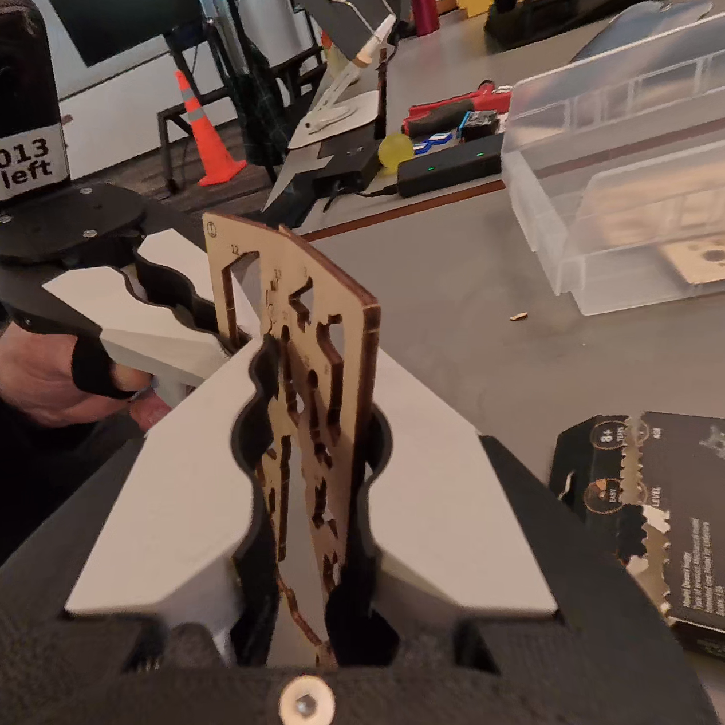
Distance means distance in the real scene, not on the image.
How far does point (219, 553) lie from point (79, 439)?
0.944 feet

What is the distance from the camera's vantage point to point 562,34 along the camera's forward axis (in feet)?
2.88

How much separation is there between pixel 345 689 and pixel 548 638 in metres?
0.03

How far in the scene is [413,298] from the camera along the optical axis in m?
0.41

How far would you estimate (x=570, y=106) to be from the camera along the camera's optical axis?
0.42 m

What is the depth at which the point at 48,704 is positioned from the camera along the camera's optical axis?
47 mm

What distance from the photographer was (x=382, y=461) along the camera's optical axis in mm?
92

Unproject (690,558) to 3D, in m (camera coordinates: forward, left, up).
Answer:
(0.180, -0.118, -0.073)

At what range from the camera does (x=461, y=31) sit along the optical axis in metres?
1.17

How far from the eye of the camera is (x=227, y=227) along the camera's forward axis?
0.14 meters

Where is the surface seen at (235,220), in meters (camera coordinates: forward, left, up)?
(0.139, 0.040, 0.042)

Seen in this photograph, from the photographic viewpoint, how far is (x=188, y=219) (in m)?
0.22

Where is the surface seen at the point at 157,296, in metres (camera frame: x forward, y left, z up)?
(0.201, 0.095, 0.029)

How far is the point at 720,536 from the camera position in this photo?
183 millimetres
